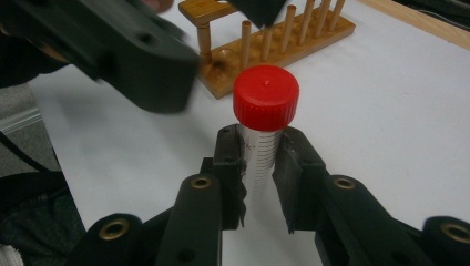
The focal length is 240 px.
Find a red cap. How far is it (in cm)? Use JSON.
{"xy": [265, 85], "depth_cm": 6.5}
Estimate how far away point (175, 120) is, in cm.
26.0
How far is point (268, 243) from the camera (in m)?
0.188
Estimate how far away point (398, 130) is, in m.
0.254
